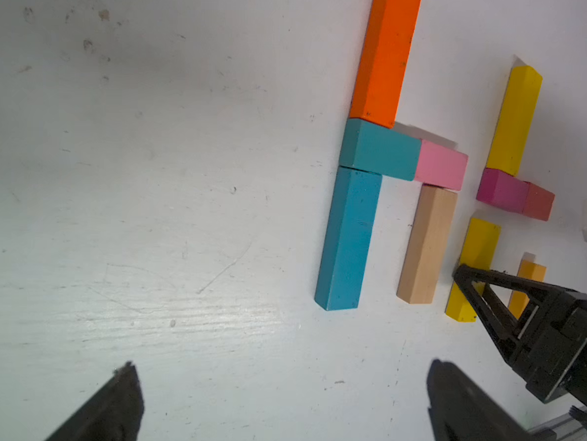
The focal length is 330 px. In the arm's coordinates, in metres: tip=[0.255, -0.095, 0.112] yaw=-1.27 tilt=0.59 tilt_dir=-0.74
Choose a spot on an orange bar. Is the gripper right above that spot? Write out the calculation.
Orange bar: pixel (385, 49)
Going straight down, the gripper lands at: (198, 257)
Error right in the image ≈ 0.121 m
Error up in the image ≈ 0.112 m
Image right, in the arm's axes = (cos(yaw), sin(yaw)) = (cos(-1.27), sin(-1.27)) = (0.296, -0.955)
Image up, in the arm's axes = (-sin(yaw), cos(yaw)) = (0.955, 0.296)
Move = error right × image right + error up × image up = 0.121 × (0.296, -0.955) + 0.112 × (0.955, 0.296) = (0.143, -0.082) m
New position = tip + move = (0.255, -0.095) + (0.143, -0.082) = (0.398, -0.177) m
Length of the move = √(0.143² + (-0.082)²) = 0.165 m
Lined up (within 0.02 m)? 0.165 ≥ 0.02, so no
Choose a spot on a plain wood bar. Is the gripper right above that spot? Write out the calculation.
Plain wood bar: pixel (427, 244)
Going straight down, the gripper lands at: (198, 257)
Error right in the image ≈ 0.176 m
Error up in the image ≈ -0.020 m (measured in the arm's xy plane; from this camera angle, the point appears above the landing spot)
Image right, in the arm's axes = (cos(yaw), sin(yaw)) = (cos(-1.27), sin(-1.27)) = (0.296, -0.955)
Image up, in the arm's axes = (-sin(yaw), cos(yaw)) = (0.955, 0.296)
Move = error right × image right + error up × image up = 0.176 × (0.296, -0.955) + (-0.020) × (0.955, 0.296) = (0.033, -0.174) m
New position = tip + move = (0.255, -0.095) + (0.033, -0.174) = (0.288, -0.269) m
Length of the move = √(0.033² + (-0.174)²) = 0.177 m
Lined up (within 0.02 m)? 0.177 ≥ 0.02, so no
